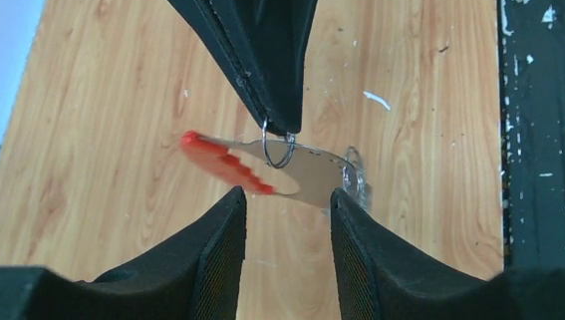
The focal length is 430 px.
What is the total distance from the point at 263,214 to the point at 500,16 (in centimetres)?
29.9

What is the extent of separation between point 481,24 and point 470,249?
209 millimetres

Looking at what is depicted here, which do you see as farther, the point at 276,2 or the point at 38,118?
the point at 38,118

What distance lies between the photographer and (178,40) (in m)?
0.567

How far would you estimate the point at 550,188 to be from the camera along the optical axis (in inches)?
13.40

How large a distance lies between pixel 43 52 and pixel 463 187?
0.670 meters

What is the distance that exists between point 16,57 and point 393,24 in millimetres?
634

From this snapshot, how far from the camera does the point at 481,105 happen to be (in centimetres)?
38.0

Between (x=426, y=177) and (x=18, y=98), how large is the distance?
64.9 centimetres

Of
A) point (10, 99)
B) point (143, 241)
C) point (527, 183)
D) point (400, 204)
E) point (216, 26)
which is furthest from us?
point (10, 99)

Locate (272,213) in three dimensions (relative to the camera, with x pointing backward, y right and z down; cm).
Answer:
(-44.3, -1.0, 5.4)

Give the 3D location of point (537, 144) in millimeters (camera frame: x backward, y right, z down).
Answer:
(-353, 212, -13)

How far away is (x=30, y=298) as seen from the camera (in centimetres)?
3.4

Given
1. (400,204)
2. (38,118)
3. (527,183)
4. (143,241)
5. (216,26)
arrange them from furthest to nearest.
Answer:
(38,118) → (143,241) → (400,204) → (527,183) → (216,26)

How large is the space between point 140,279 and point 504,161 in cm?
36.0

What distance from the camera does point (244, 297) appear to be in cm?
43.2

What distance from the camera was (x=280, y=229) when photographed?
0.433 meters

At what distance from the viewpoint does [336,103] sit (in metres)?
0.443

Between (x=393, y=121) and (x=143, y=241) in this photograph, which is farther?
(x=143, y=241)

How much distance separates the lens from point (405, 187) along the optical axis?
0.391 metres

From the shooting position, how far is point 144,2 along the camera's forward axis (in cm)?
61.9

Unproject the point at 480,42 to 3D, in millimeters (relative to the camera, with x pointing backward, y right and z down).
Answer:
(-394, 185, -110)

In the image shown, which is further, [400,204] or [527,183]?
[400,204]
